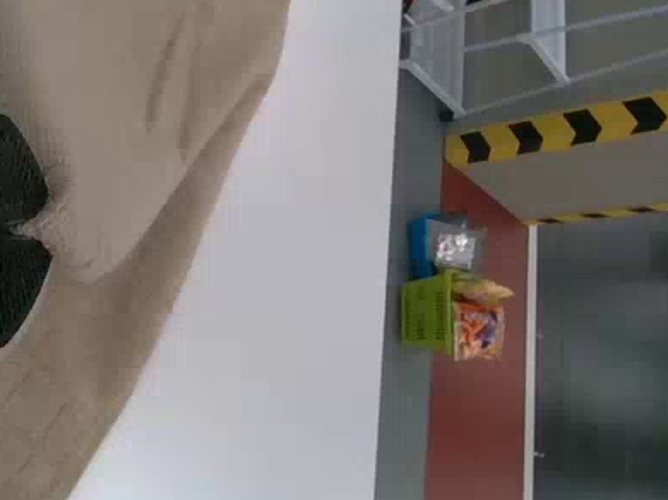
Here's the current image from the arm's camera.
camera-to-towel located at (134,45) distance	40.8cm
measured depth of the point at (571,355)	349.0cm
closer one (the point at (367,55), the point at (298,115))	the point at (298,115)
